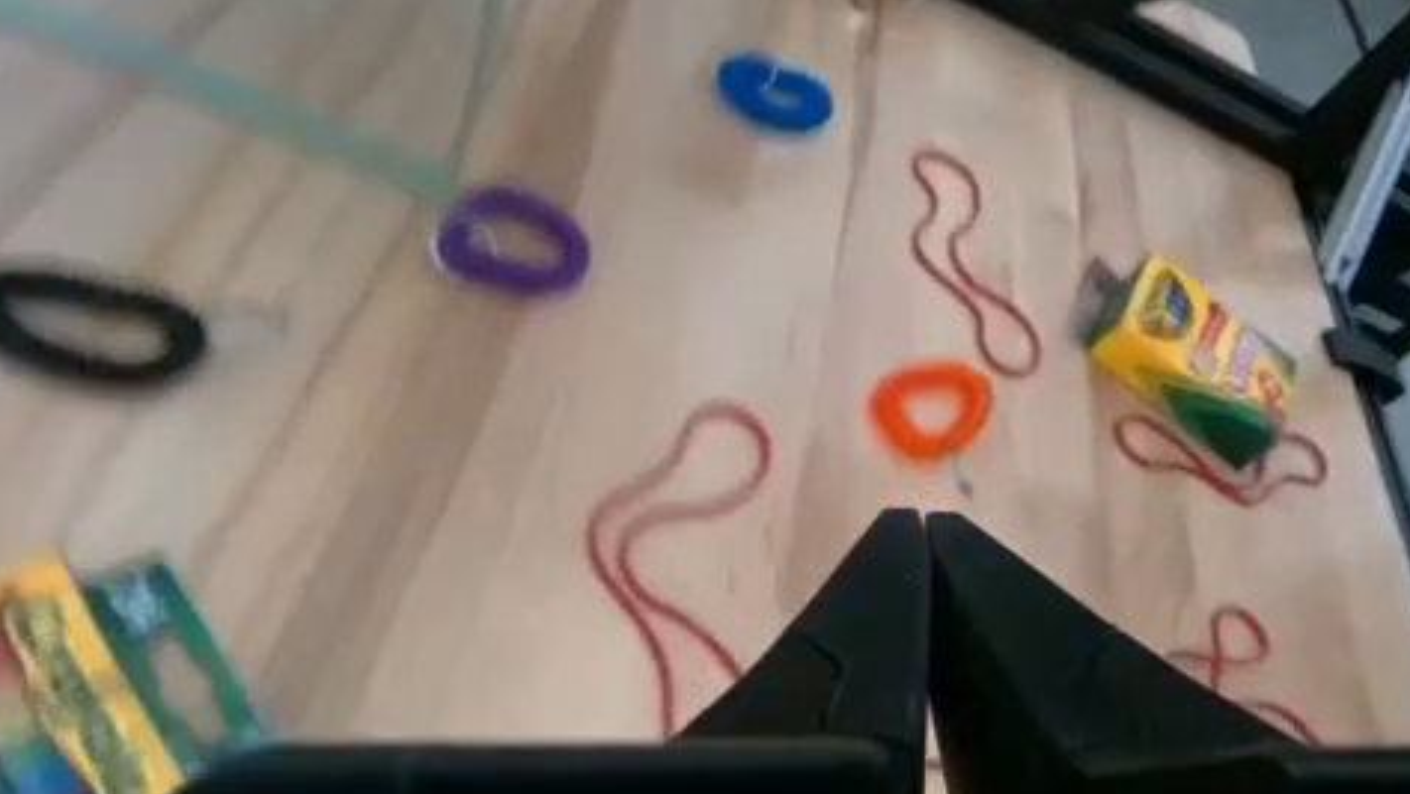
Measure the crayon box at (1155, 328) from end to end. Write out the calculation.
Physical size ~ 12.6 cm
Edge pixels: (1083, 271), (1281, 428)
Size in the image = sqrt((1281 - 1083)**2 + (428 - 271)**2) = 253 px
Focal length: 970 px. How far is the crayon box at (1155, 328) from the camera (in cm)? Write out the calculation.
Distance = focal length * physical size / size in the image = 970 * 12.6 / 253 = 48.3 cm
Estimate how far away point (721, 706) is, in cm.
6.4
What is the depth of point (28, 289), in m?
0.269
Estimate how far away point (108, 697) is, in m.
0.210
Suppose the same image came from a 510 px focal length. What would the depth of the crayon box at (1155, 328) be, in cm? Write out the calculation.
Distance = focal length * physical size / size in the image = 510 * 12.6 / 253 = 25.4 cm
